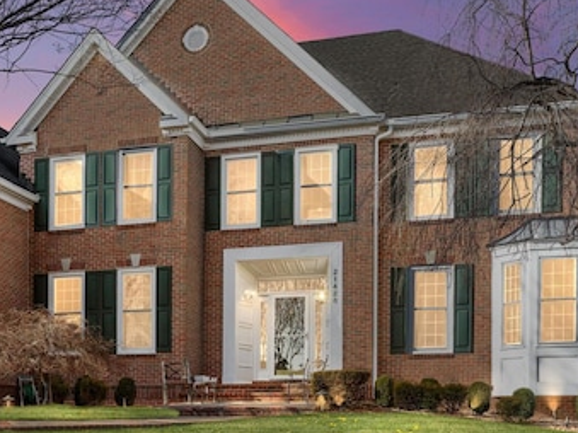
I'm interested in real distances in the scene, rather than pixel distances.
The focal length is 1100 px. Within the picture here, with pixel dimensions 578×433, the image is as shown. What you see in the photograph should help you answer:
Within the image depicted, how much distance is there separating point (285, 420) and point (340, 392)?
4.34 m

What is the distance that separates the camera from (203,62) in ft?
81.0

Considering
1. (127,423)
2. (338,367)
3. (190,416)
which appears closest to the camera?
(127,423)

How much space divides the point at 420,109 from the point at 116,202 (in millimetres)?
6859

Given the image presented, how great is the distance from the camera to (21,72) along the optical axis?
12.1 meters

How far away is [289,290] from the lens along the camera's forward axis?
24674mm

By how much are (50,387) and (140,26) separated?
8606 millimetres

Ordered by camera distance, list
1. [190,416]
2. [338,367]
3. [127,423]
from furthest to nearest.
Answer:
[338,367], [190,416], [127,423]

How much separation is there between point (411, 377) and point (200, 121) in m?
7.12

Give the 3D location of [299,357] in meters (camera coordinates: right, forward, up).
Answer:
(0.22, 24.90, -3.17)

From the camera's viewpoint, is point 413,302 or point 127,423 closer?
point 127,423

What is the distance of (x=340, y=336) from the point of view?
22815mm

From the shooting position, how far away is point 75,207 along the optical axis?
24642 millimetres

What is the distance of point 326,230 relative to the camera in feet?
76.4

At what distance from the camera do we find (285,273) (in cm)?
2441

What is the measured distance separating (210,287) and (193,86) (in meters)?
4.55

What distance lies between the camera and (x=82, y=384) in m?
22.3

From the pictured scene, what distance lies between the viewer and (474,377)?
22.2 metres

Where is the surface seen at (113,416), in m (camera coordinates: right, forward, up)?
(-2.82, 17.54, -3.22)

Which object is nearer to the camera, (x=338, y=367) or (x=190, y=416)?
(x=190, y=416)

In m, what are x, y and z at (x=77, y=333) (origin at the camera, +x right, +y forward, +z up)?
(-4.31, 22.20, -2.38)

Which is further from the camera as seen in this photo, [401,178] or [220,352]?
[220,352]

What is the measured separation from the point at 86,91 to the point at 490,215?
9.33m
